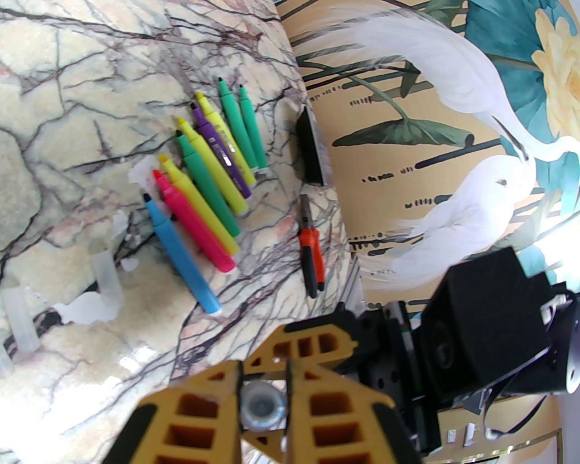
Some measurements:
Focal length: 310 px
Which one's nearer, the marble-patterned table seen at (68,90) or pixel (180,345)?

Looks like the marble-patterned table seen at (68,90).

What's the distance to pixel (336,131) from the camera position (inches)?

Looks like 27.5 in.

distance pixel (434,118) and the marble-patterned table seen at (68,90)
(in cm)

About 70.2 cm.

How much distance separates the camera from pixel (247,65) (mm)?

It's about 407 mm away.

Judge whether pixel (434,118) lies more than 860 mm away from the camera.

no

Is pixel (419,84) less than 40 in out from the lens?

yes

